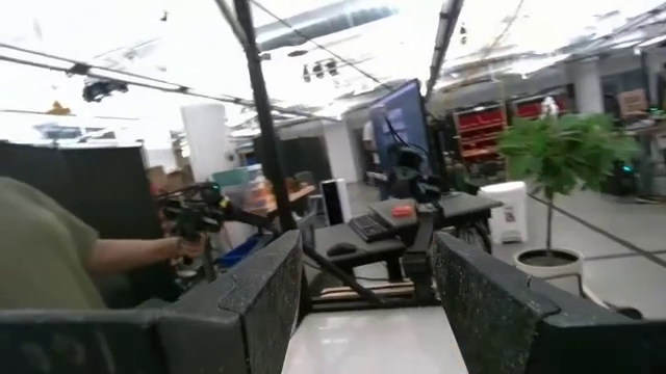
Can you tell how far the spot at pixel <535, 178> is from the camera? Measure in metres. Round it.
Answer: around 0.7m
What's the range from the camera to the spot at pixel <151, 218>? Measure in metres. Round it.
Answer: around 2.9m
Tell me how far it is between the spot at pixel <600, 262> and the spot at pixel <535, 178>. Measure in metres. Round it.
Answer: around 2.8m
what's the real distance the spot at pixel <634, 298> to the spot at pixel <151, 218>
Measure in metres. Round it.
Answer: around 3.7m
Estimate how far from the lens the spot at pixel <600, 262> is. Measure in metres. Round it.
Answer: around 2.8m
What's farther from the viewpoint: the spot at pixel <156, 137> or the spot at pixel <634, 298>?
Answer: the spot at pixel <156, 137>
